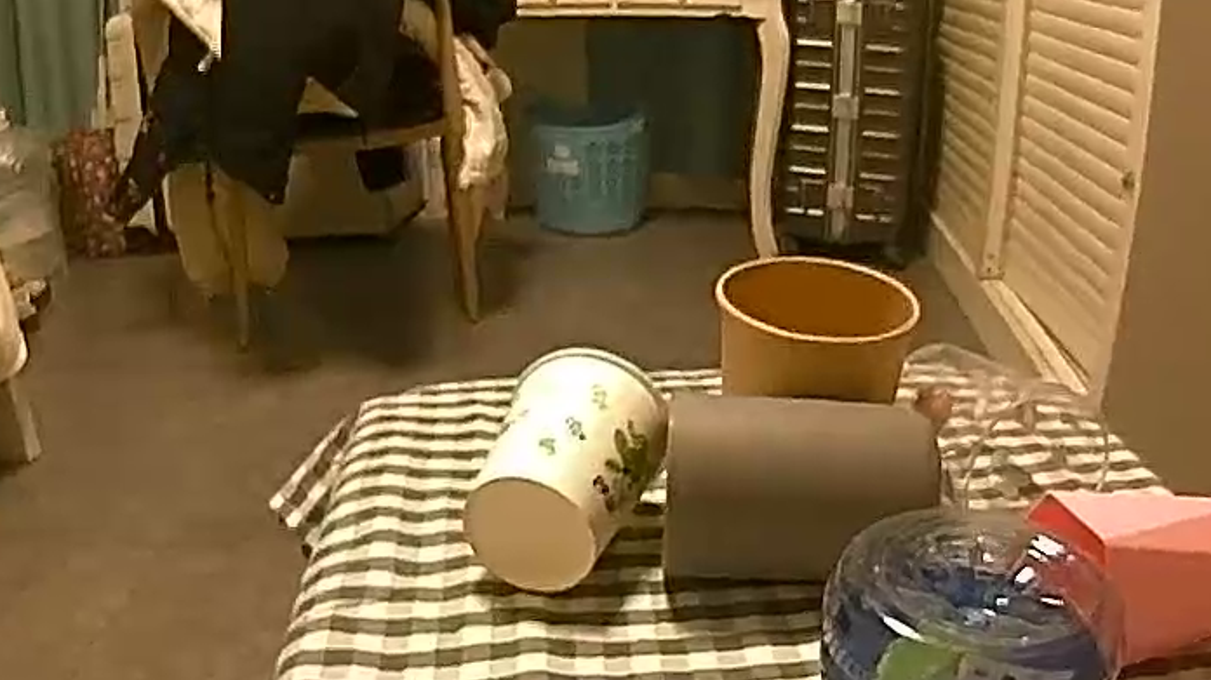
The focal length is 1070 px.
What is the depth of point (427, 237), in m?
2.606
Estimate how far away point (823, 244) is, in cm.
246.6
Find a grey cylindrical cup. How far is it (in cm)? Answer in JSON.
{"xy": [776, 486], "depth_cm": 38.1}
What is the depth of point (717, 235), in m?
2.631
